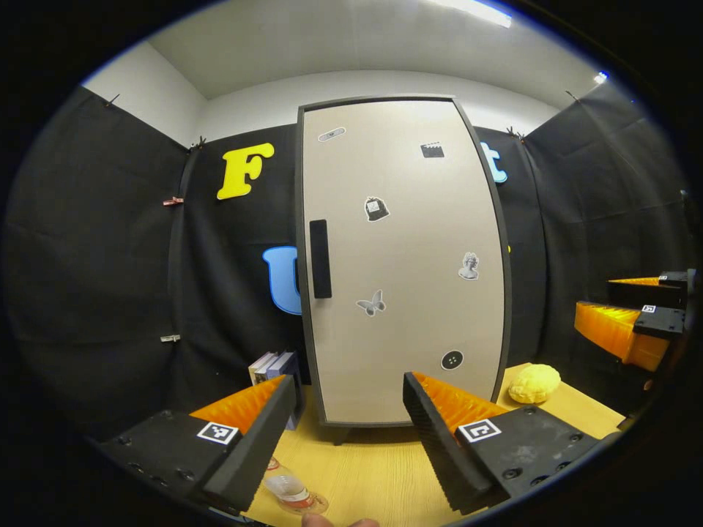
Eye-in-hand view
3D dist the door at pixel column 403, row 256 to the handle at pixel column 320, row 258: 139 millimetres
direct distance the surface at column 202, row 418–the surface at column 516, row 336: 1173 millimetres
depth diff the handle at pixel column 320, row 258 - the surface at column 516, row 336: -455 millimetres
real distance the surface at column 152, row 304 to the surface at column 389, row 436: 1050 millimetres
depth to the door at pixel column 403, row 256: 391 millimetres
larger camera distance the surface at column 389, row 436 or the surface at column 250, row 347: The surface at column 250, row 347
